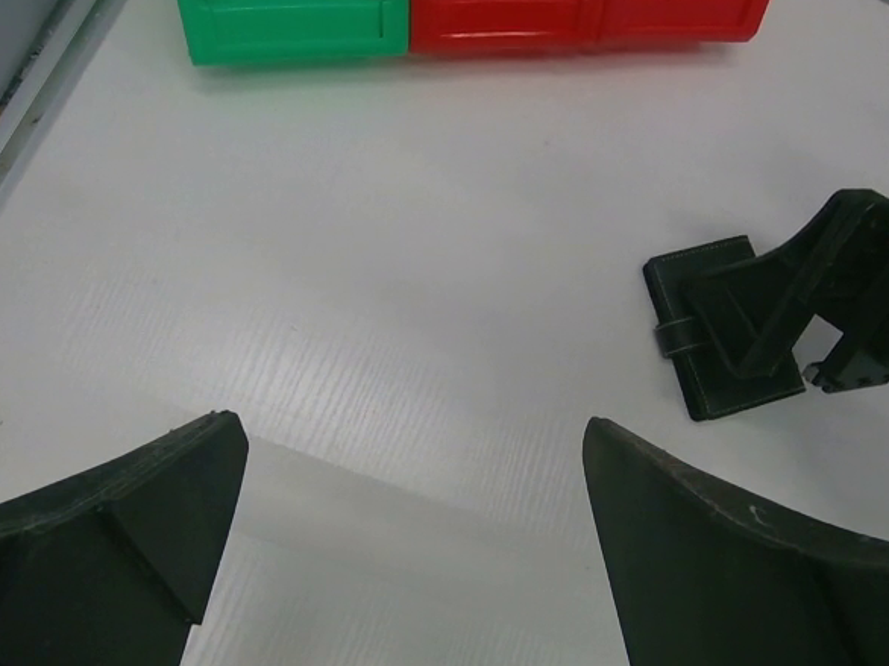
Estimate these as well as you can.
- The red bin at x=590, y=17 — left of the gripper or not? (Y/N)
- N.
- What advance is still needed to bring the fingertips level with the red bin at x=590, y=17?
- Estimated 30.7 centimetres.
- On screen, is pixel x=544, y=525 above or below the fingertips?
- Pixel x=544, y=525 appears below the fingertips in the photo.
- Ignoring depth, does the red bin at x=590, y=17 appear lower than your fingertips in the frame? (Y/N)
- N.
